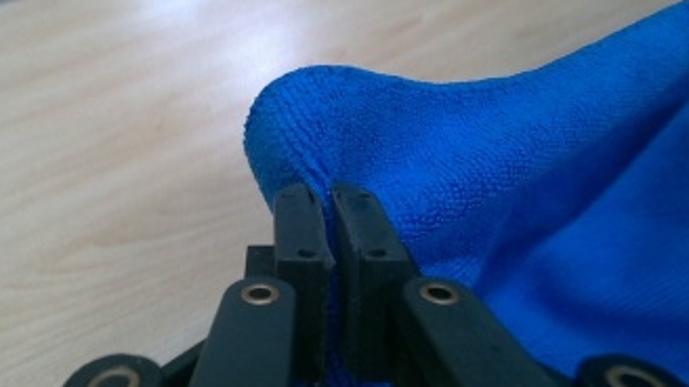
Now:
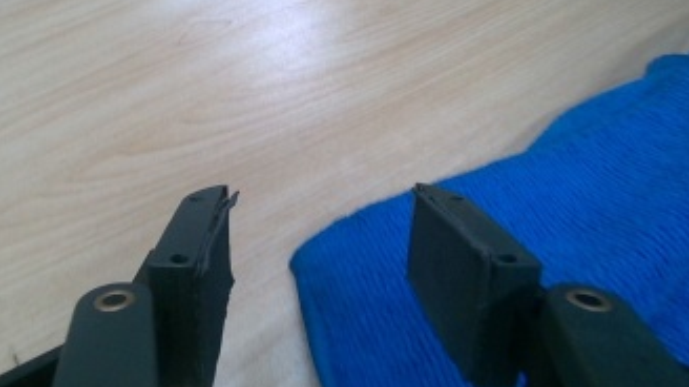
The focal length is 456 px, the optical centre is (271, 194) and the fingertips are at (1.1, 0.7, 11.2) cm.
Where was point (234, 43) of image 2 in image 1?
[212, 130]
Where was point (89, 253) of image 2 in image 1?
[58, 352]
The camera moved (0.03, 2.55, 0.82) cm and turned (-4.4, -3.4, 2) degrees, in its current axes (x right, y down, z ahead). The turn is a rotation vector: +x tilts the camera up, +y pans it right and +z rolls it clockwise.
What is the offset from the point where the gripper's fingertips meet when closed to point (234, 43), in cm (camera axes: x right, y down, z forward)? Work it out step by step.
In image 1: (212, 130)
Lens distortion: small
Corrected for the turn = (212, 130) rotated by (4.4, 3.4, -2) degrees = (236, 96)
Disparity in y = 96 - 43 = 53 px
Pixels from centre = 96 - 194 = -98 px
Depth = (focal length * move down - pixels from centre * move ahead) / disparity = (456 * 2.55 - (-98) * 0.82) / 53 = (1162.8 - (-80.36)) / 53 = 1243.16 / 53 = 23.5 cm
Right of the camera = (x - centre x) * depth / focal length = (234 - 271) * 23.5 / 456 = -1.9 cm
Down from the camera = (y - centre y) * depth / focal length = (43 - 194) * 23.5 / 456 = -7.8 cm
Offset = (right, down, depth) - fingertips = (-1.9, -7.8, 23.5) - (1.1, 0.7, 11.2) = (-3.0, -8.5, 12.3) cm
Is that point where the fingertips would close? no
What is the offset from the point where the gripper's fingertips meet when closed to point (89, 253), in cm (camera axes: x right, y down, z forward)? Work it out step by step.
In image 1: (58, 352)
Lens distortion: small
Corrected for the turn = (58, 352) rotated by (4.4, 3.4, -2) degrees = (99, 317)
Disparity in y = 317 - 253 = 64 px
Pixels from centre = 317 - 194 = 123 px
Depth = (focal length * move down - pixels from centre * move ahead) / disparity = (456 * 2.55 - 123 * 0.82) / 64 = (1162.8 - 100.86) / 64 = 1061.94 / 64 = 16.6 cm
Right of the camera = (x - centre x) * depth / focal length = (89 - 271) * 16.6 / 456 = -6.6 cm
Down from the camera = (y - centre y) * depth / focal length = (253 - 194) * 16.6 / 456 = 2.1 cm
Offset = (right, down, depth) - fingertips = (-6.6, 2.1, 16.6) - (1.1, 0.7, 11.2) = (-7.7, 1.4, 5.4) cm
Is that point where the fingertips would close? no
